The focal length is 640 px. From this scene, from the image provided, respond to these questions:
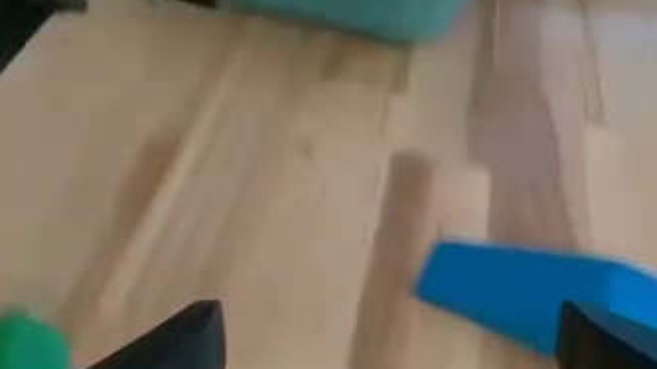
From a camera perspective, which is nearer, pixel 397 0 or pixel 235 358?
pixel 235 358

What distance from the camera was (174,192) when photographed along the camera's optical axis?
10.10 inches

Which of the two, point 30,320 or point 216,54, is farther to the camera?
point 216,54

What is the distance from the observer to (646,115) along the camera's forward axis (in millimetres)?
322

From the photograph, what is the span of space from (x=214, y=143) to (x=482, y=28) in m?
0.176

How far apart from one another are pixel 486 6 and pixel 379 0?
88 mm

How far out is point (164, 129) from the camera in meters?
0.282

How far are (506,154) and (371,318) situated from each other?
111mm

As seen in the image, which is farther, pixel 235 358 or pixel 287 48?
pixel 287 48

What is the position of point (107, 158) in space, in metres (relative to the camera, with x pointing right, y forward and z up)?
(-0.091, 0.266, 0.010)

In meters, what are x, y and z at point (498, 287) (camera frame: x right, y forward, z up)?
(0.060, 0.225, -0.036)

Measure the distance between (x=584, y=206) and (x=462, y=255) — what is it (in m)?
0.071

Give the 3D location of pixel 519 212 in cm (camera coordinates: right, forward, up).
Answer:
(8.0, 26.6, -1.2)

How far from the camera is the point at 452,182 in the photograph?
0.901 feet

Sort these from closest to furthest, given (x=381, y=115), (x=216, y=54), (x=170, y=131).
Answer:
(x=170, y=131), (x=381, y=115), (x=216, y=54)

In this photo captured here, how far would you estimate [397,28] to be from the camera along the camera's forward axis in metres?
0.336

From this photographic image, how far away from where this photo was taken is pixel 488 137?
298 millimetres

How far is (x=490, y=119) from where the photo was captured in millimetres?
308

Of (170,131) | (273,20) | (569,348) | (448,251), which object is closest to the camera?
(569,348)

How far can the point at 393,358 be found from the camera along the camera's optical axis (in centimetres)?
21.2

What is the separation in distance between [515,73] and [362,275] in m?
0.161

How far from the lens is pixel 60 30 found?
32.6 centimetres

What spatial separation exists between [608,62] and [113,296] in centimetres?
28.4
